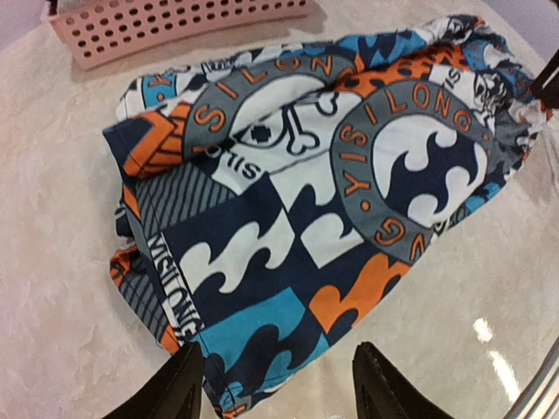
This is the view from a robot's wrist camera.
- How far apart are the fingertips and the pink basket at (103, 30)? (Unit: inches) Tell me briefly.
- 11.9 in from the fingertips.
